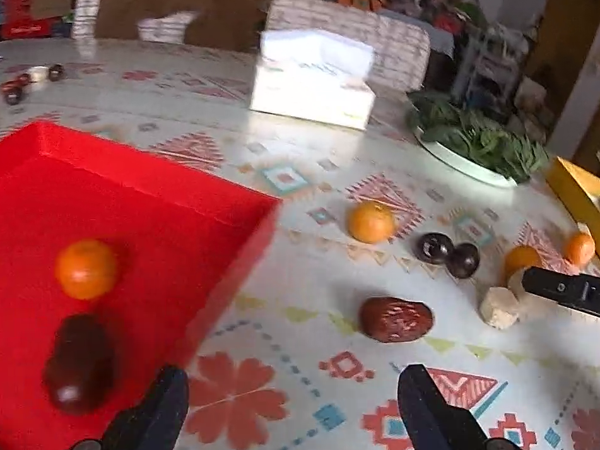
Does a 2 cm opening suffice to grasp the small orange mandarin at (371,221) across its width?
[A] Yes
[B] No
B
How far does the shallow red plastic tray lie from the point of view of this shot?
[A] 12.1 cm
[B] 24.5 cm
[C] 49.5 cm
B
Please report the distance between the lens and the small orange mandarin at (371,221).
[A] 26.6 cm
[B] 15.6 cm
A
